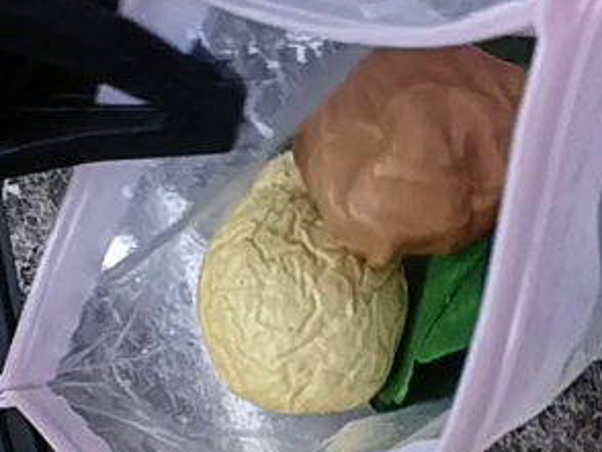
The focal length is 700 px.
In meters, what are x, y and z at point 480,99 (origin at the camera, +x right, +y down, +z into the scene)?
(0.045, -0.032, 0.171)

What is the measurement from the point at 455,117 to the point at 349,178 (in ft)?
0.099

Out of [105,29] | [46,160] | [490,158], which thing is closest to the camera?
[105,29]

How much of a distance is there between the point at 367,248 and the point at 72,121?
7.7cm

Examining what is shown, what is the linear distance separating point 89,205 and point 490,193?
10.0 cm

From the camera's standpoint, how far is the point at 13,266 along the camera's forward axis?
1.553 ft

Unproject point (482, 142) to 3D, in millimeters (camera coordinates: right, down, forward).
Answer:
(45, -20, 169)

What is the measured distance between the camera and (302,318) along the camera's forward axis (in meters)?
0.179

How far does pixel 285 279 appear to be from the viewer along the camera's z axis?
0.592ft

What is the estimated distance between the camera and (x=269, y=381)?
181 mm

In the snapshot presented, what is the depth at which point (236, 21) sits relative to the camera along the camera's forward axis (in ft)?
0.437

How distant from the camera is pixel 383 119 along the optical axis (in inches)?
6.62

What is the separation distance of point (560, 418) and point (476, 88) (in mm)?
230

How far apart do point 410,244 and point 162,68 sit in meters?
0.076

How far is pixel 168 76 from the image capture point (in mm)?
130

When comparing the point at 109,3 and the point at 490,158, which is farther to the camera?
the point at 490,158

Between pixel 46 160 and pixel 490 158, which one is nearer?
pixel 46 160

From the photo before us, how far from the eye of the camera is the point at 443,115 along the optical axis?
0.167 metres

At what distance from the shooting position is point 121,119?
144 mm

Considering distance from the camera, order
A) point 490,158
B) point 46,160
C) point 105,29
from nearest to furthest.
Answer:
point 105,29
point 46,160
point 490,158

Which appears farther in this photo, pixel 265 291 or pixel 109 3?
pixel 265 291

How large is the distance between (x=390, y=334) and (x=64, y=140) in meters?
0.097

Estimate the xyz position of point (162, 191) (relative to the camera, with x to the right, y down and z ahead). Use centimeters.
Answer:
(-3.6, -0.9, 17.8)
